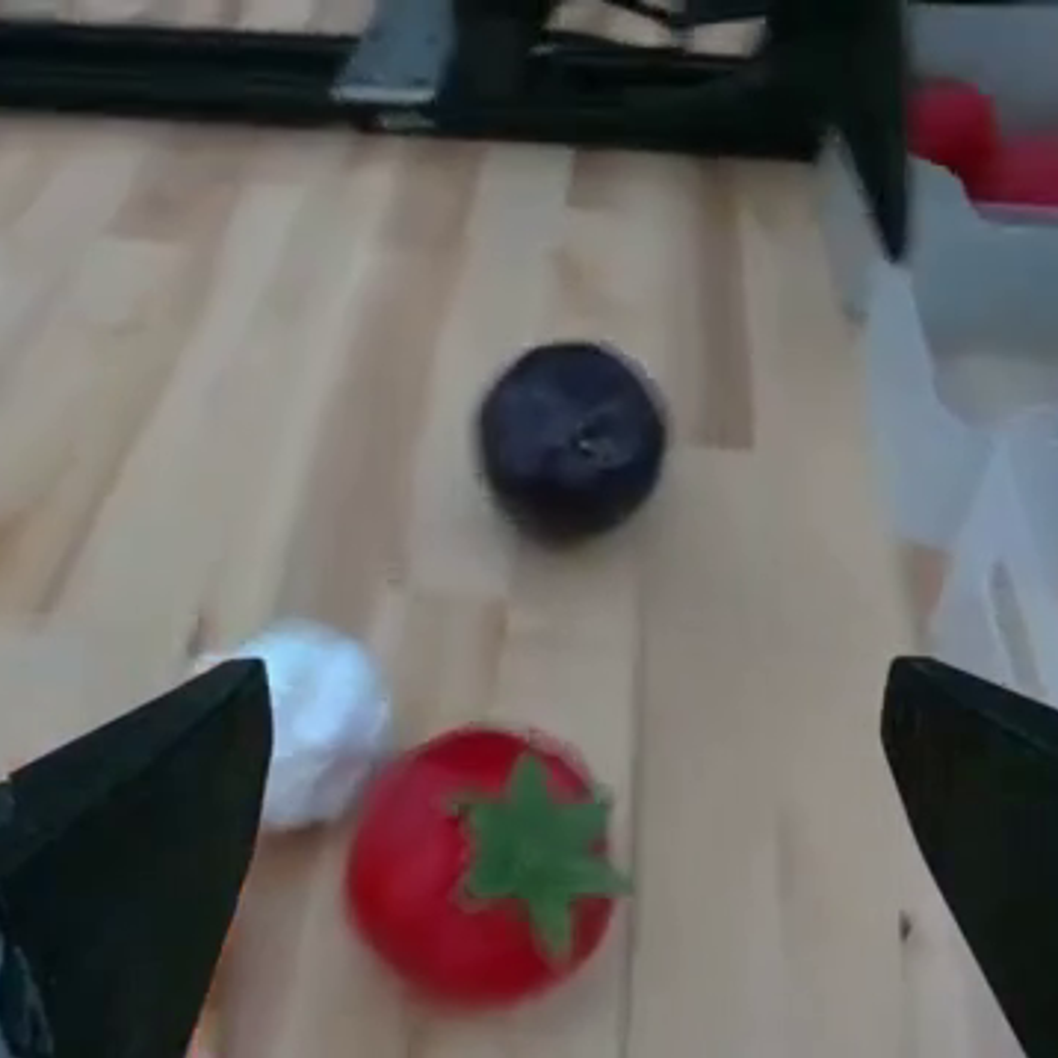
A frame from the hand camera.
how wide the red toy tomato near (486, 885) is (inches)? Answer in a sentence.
The real-world width of the red toy tomato near (486, 885) is close to 2.5 inches.
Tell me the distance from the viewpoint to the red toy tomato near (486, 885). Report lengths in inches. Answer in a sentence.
Measured from the camera, the red toy tomato near (486, 885) is 8.2 inches away.
